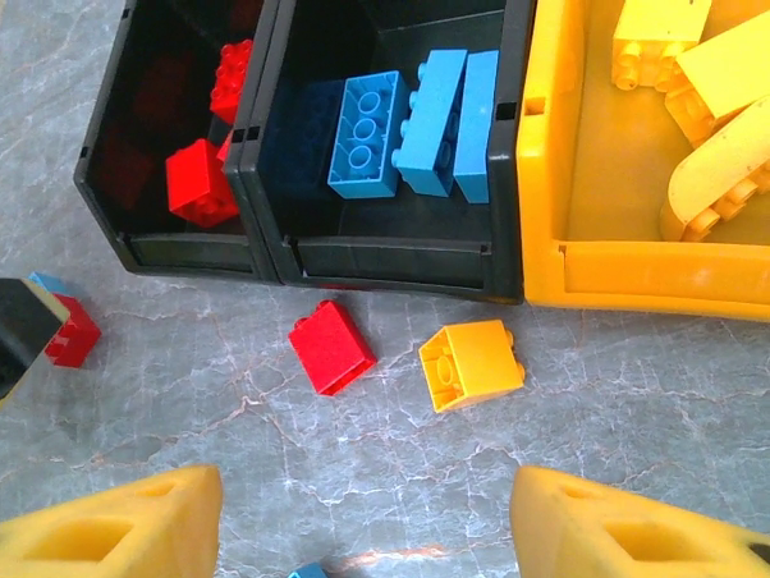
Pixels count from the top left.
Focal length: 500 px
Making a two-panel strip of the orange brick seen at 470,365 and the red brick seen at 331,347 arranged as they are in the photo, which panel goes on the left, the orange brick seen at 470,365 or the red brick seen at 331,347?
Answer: the red brick
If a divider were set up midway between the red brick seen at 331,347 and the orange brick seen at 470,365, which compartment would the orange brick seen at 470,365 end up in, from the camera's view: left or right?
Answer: right
